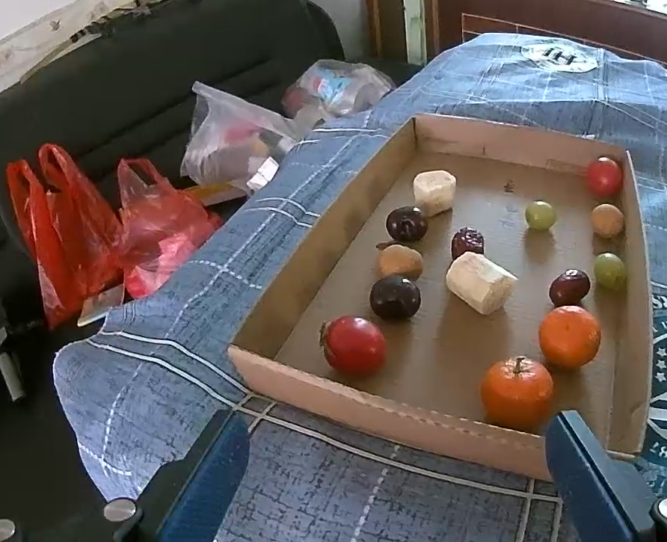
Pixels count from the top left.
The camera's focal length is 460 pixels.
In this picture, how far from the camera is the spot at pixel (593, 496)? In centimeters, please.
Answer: ~7.3 cm.
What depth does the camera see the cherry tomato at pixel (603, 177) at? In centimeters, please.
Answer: ~32.2 cm.
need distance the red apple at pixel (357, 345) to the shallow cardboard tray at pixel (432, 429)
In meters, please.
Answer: ~0.062 m.
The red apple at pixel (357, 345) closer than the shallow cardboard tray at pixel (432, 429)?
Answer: Nope.
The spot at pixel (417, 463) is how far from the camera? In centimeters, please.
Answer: ~19.9 cm.
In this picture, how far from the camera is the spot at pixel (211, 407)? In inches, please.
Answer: ~8.9 in.
